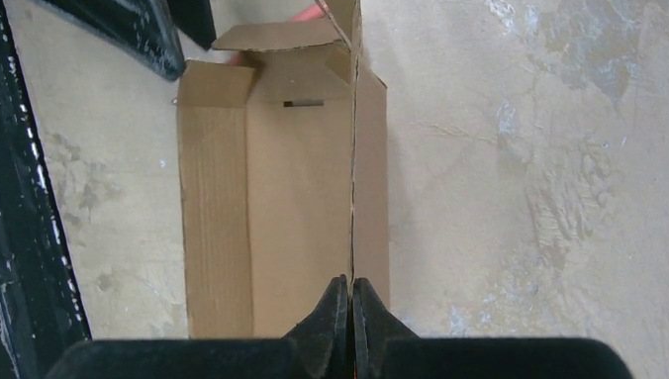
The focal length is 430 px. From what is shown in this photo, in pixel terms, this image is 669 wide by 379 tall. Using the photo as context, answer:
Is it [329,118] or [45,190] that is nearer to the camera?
[329,118]

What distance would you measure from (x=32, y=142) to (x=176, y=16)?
18.5 centimetres

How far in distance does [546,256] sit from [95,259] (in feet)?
1.147

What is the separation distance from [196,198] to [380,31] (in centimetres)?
18.2

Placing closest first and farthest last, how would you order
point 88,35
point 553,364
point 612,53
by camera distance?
point 553,364, point 612,53, point 88,35

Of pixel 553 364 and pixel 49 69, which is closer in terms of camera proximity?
pixel 553 364

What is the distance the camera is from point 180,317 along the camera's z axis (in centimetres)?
34.3

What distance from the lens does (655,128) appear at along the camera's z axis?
0.290 m

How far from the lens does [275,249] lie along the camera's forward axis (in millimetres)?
324

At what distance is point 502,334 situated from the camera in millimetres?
307

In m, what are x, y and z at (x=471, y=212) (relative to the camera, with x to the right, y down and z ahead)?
(0.100, 0.017, 0.309)

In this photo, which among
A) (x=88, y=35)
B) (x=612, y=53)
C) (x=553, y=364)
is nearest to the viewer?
(x=553, y=364)

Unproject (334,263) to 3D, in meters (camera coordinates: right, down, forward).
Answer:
(0.001, 0.054, 0.315)

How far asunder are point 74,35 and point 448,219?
328 millimetres

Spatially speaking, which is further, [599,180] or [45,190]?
[45,190]

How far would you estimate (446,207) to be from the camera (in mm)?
312

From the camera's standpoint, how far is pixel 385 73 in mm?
316

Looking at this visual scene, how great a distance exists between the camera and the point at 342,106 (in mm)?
312

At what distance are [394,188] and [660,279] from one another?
0.658 feet

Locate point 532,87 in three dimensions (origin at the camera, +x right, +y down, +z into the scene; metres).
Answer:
(0.143, -0.073, 0.302)

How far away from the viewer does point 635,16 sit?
29.0cm

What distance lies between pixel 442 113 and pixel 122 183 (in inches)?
10.05

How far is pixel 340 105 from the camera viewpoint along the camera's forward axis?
0.312 m
